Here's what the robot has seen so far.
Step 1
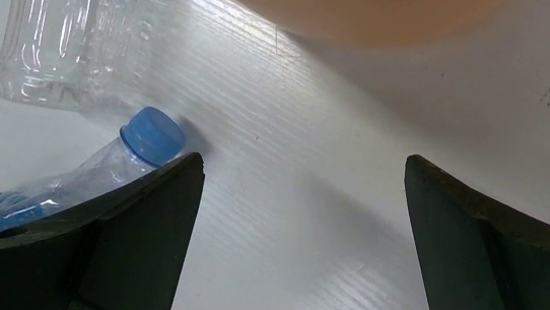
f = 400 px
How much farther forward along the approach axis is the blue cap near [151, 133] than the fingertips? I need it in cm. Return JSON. {"estimate_cm": 5}
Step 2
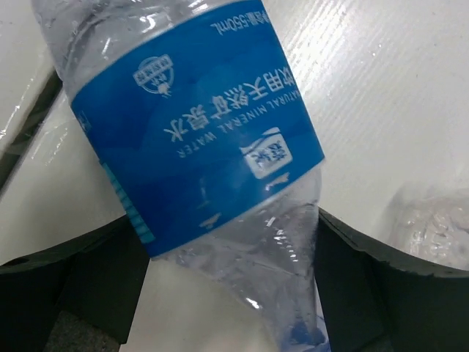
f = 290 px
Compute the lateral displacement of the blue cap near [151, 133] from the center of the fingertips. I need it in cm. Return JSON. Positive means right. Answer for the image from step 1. {"right_cm": -9}
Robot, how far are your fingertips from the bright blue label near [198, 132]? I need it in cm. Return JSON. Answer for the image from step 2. {"estimate_cm": 7}
